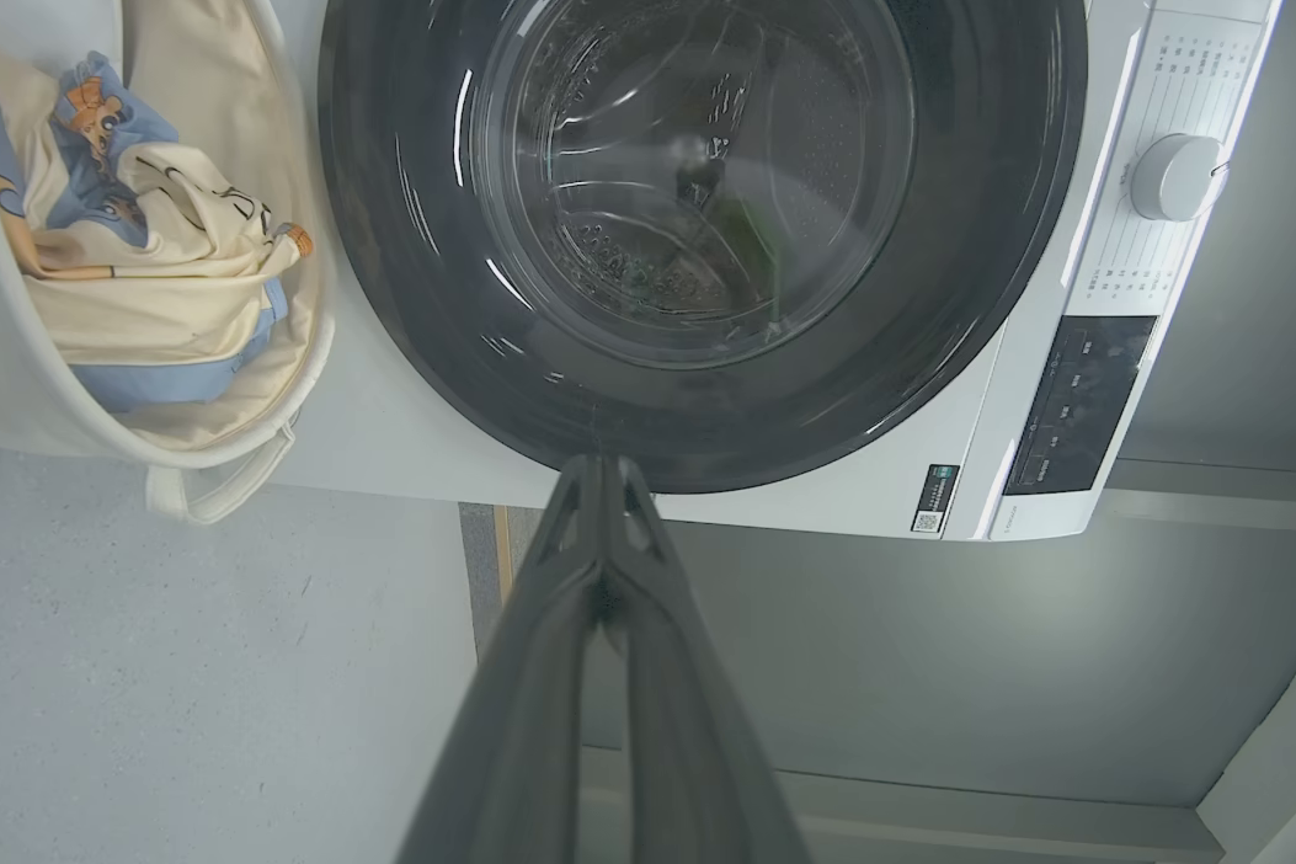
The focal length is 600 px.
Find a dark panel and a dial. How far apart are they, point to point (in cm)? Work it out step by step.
Dark panel: pixel (1076, 398), depth ≈ 46.6 cm
Dial: pixel (1176, 175), depth ≈ 38.5 cm
Offset across the image ≈ 15.0 cm
Depth offset = 46.6 - 38.5 = 8.1 cm
Distance = √(offset across the image² + depth offset²) = √(15.0² + 8.1²) = 17.0 cm
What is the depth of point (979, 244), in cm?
40.9
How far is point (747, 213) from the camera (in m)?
0.460
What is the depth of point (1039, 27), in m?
0.347
